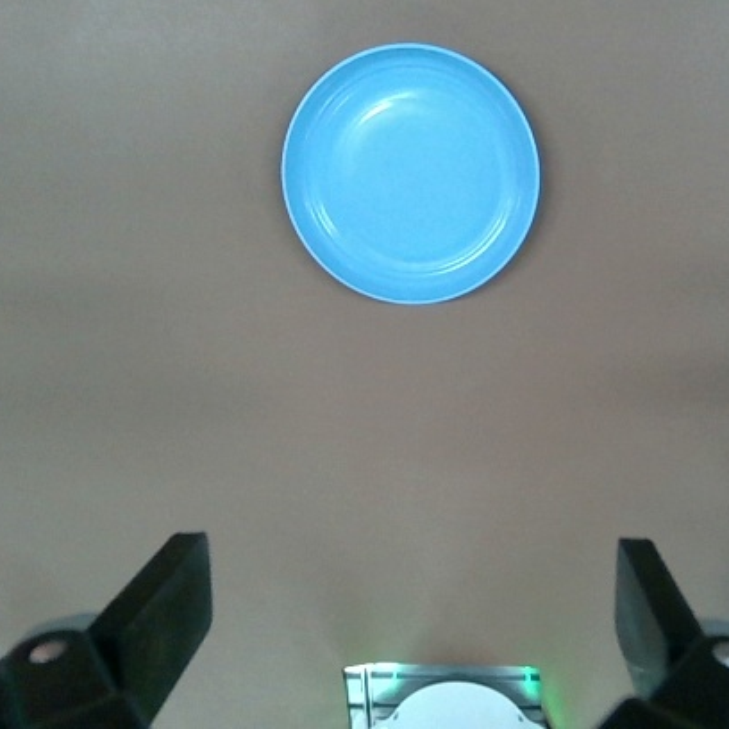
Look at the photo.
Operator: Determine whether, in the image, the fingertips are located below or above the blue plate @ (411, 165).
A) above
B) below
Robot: B
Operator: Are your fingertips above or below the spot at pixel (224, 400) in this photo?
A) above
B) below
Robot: B
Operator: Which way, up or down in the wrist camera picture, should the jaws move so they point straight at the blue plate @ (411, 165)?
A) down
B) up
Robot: B
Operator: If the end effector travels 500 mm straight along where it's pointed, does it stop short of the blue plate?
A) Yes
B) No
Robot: B
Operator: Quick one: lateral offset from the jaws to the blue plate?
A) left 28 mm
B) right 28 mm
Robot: A
